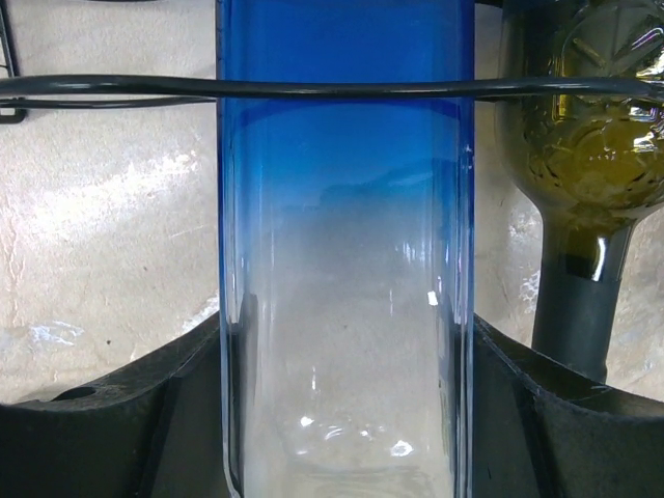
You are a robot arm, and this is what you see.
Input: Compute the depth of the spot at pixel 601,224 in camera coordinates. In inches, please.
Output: 5.9 in
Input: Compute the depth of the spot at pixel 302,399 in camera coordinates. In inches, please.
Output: 4.6 in
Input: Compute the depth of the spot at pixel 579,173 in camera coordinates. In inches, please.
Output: 5.5 in
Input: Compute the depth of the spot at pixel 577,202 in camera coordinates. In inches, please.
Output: 5.8 in
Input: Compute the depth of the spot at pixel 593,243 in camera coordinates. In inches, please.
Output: 6.1 in
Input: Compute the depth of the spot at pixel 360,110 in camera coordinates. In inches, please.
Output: 4.4 in
